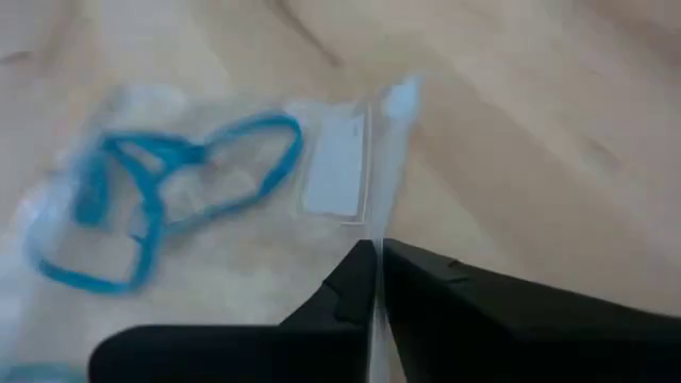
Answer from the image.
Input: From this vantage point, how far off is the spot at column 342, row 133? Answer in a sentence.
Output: I'd estimate 14.5 cm.
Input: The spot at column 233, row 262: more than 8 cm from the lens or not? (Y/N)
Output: Y
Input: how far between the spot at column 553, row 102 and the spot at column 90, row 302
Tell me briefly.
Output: Just about 19.8 cm.
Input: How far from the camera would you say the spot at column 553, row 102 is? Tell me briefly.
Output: Roughly 14.0 cm from the viewpoint.
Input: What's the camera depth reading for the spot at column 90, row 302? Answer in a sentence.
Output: It's about 12.8 cm away.
